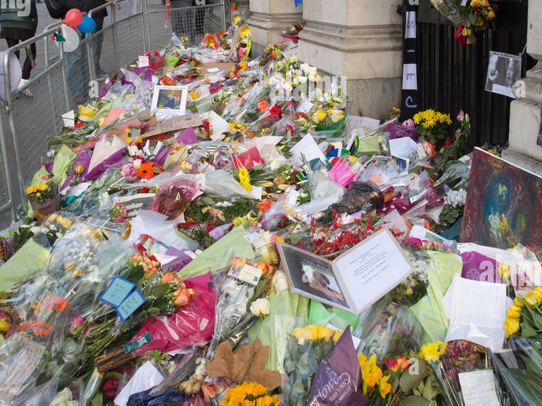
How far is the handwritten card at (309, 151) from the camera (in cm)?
514.8
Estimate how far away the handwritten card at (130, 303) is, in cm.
294.5
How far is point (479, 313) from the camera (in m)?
2.62
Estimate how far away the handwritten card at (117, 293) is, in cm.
300.8
